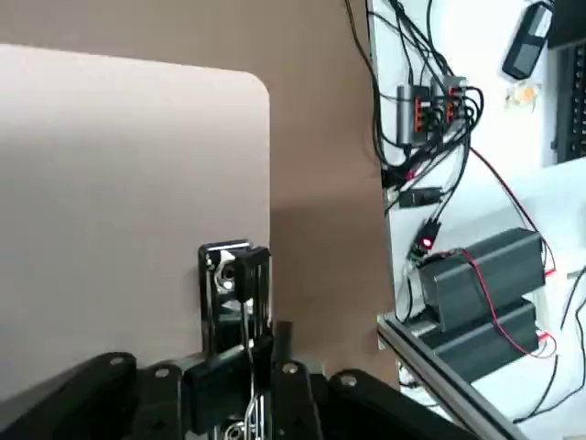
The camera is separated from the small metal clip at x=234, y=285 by 12.5 centimeters.
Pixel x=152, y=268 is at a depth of 12.1 centimeters.
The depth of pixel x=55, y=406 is 8.7 centimeters.
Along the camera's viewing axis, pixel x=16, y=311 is 10.4 centimeters out.
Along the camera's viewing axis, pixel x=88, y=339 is 11.4 centimeters out.
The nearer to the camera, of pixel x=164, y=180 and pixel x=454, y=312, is pixel x=164, y=180.
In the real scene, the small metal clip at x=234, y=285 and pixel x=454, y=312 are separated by 65.2 centimeters, point to point.
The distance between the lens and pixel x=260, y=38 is 52.1 centimeters.
